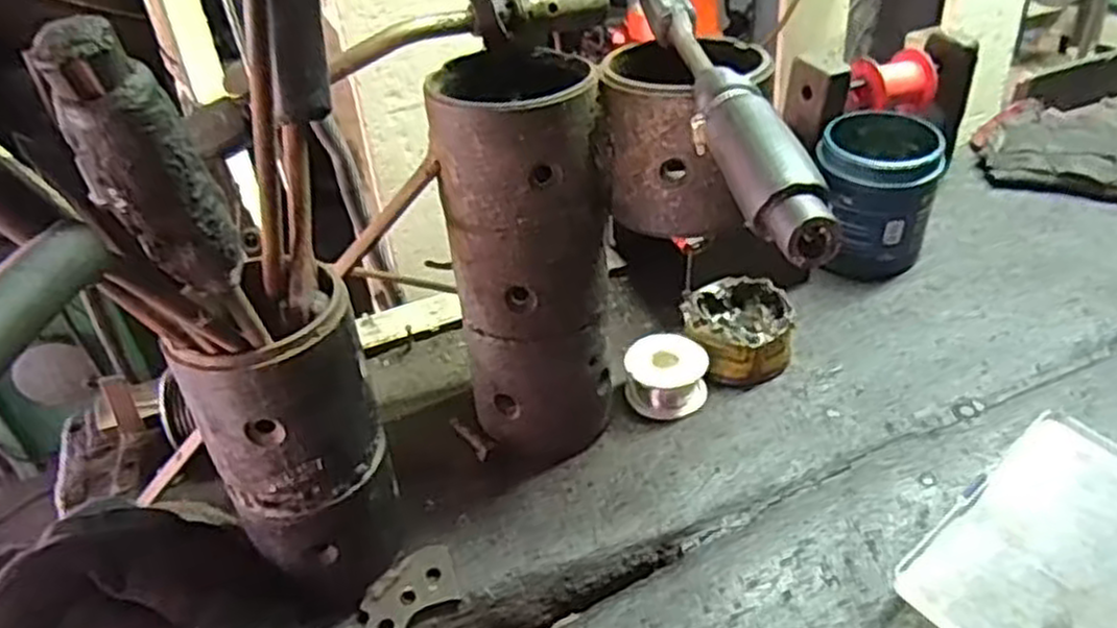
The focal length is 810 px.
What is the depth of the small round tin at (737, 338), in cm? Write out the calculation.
Edge pixels: (683, 327), (795, 327)
Real size ≈ 7.8 cm
Size in pixels = 795 − 683 = 112 px
Distance from the camera = focal length × real size ÷ size in pixels = 810 × 7.8 ÷ 112 = 56.4 cm
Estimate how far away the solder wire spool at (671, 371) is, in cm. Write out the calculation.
Edge pixels: (666, 332), (666, 421)
Real size ≈ 5.9 cm
Size in pixels = 421 − 332 = 89 px
Distance from the camera = focal length × real size ÷ size in pixels = 810 × 5.9 ÷ 89 = 53.7 cm
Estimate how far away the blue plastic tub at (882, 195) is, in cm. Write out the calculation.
Edge pixels: (881, 111), (881, 280)
Real size ≈ 13.6 cm
Size in pixels = 280 − 111 = 169 px
Distance from the camera = focal length × real size ÷ size in pixels = 810 × 13.6 ÷ 169 = 65.2 cm
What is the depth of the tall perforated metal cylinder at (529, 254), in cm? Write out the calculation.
Edge pixels: (511, 55), (537, 458)
Real size ≈ 23.9 cm
Size in pixels = √((537 − 511)² + (458 − 55)²) = 404 px
Distance from the camera = focal length × real size ÷ size in pixels = 810 × 23.9 ÷ 404 = 47.9 cm
